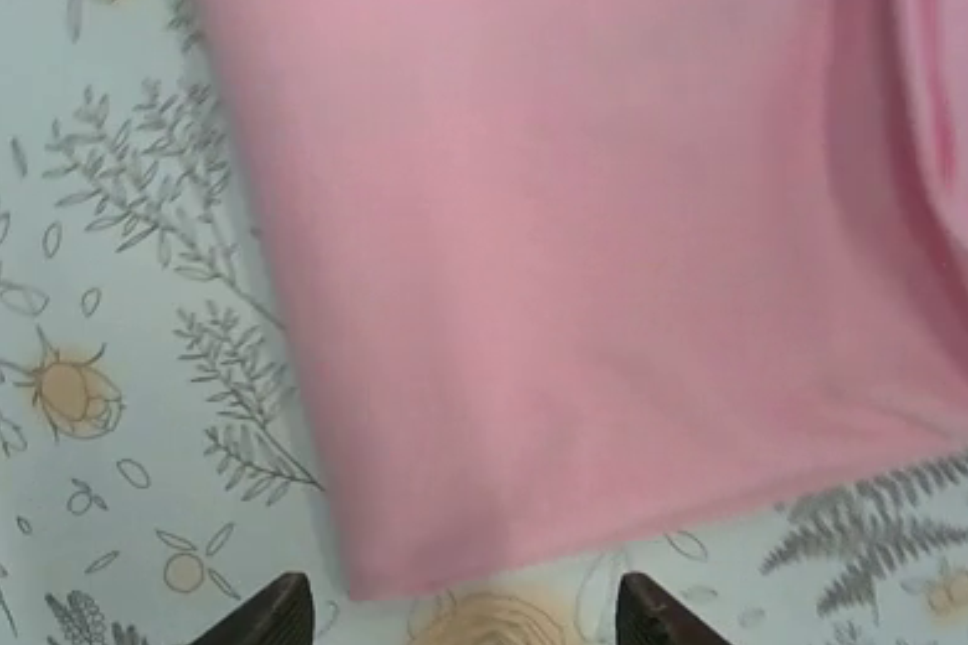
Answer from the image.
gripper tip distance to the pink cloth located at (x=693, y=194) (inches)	5.1
